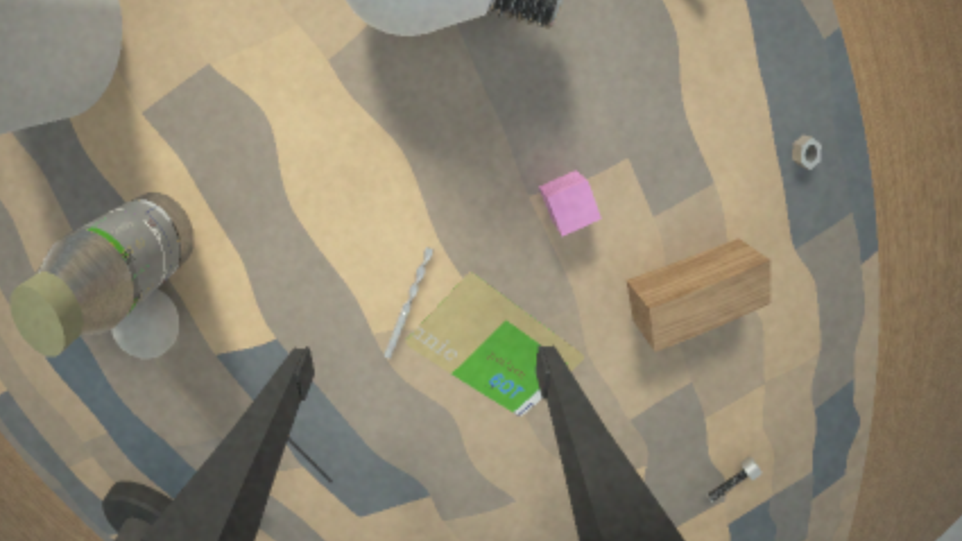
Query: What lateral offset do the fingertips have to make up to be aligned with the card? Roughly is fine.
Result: right by 3 cm
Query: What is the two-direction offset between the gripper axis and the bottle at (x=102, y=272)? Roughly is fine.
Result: left by 13 cm / up by 3 cm
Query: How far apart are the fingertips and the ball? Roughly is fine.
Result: 15 cm
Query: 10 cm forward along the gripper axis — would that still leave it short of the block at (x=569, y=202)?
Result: nope
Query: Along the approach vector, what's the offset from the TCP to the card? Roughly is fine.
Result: 8 cm
